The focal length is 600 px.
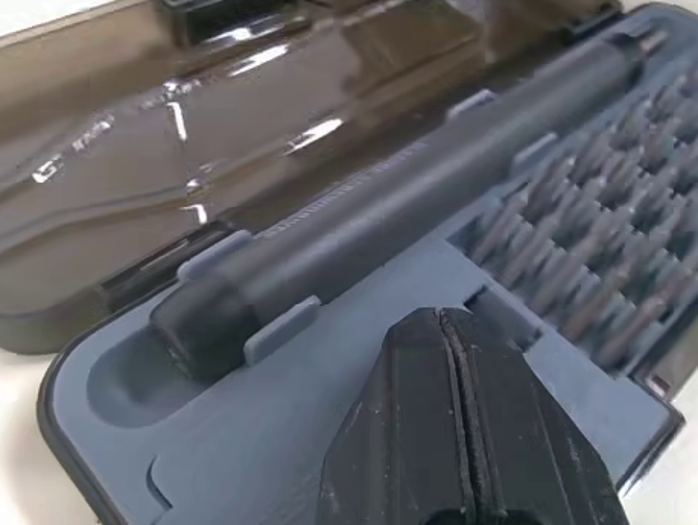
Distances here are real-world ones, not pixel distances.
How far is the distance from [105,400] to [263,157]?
87mm

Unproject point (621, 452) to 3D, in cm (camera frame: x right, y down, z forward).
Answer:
(5.1, 3.6, 10.9)

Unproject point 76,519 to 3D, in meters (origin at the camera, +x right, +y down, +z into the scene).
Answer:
(-0.041, 0.039, 0.091)

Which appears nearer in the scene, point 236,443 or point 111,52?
point 236,443

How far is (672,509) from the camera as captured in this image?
97mm

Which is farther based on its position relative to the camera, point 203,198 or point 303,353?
point 203,198

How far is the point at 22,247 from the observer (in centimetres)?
13.8

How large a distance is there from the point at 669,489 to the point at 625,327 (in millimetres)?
34

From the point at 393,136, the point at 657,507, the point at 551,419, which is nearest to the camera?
the point at 551,419

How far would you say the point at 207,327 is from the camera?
0.357 feet

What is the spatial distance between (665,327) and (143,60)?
0.146 meters

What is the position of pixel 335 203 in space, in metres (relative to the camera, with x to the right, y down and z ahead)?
(-0.003, -0.013, 0.132)

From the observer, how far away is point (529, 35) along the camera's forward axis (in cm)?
18.2

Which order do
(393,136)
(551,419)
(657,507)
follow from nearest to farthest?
(551,419) → (657,507) → (393,136)

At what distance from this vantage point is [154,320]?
0.371ft

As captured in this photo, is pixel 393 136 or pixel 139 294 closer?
pixel 139 294

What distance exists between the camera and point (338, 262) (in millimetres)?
123

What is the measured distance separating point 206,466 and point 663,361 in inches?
3.63

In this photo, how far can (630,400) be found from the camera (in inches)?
4.47

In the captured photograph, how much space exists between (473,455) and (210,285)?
0.067 meters

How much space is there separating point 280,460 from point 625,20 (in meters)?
0.180

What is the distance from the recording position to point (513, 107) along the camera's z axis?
0.156 meters

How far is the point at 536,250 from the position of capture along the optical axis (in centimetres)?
13.3
